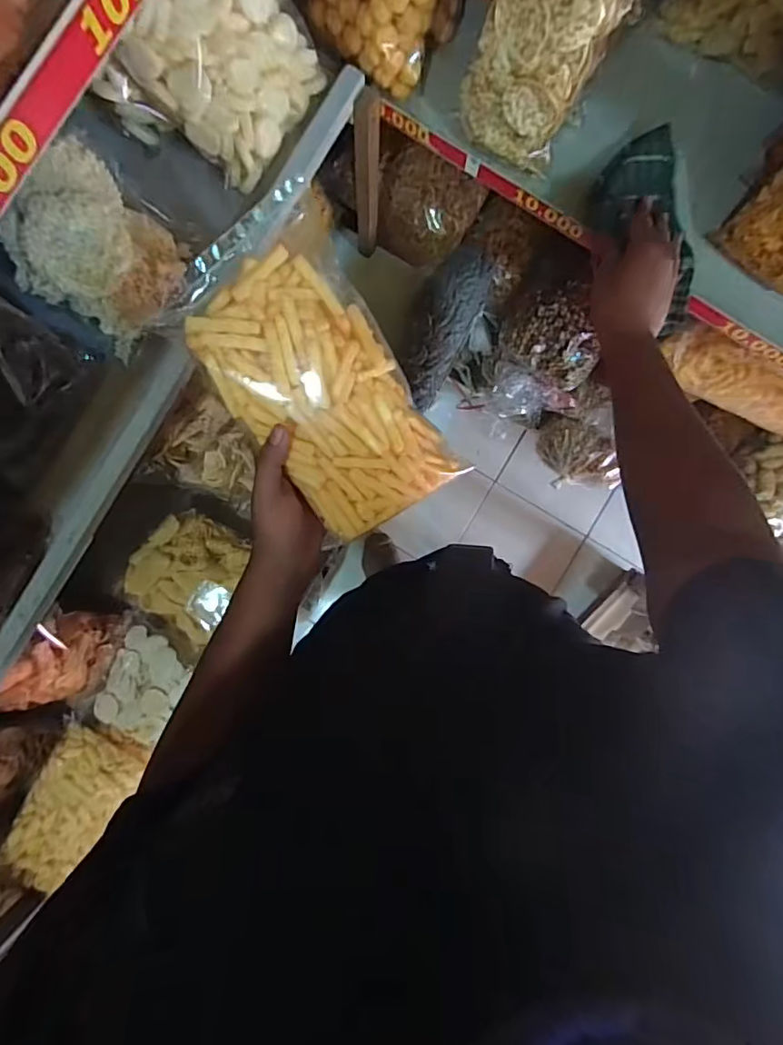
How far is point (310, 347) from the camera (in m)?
0.425
